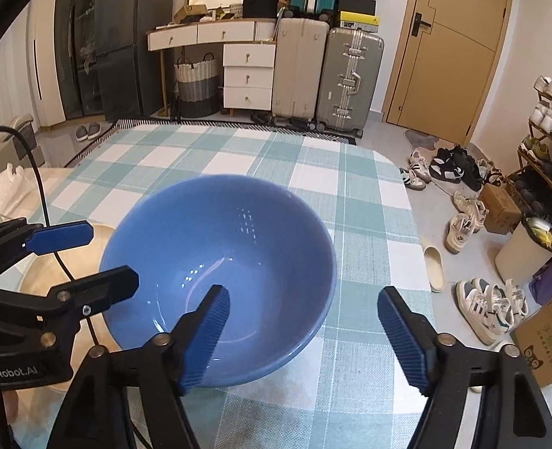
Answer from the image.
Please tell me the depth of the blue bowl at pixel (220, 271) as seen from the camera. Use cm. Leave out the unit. 26.1
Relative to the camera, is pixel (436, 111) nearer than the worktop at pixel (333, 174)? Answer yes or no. no
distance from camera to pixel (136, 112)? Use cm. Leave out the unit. 192.6
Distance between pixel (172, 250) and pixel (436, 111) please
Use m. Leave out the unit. 2.656
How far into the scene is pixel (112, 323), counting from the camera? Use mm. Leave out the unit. 138
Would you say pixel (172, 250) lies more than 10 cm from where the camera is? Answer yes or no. yes
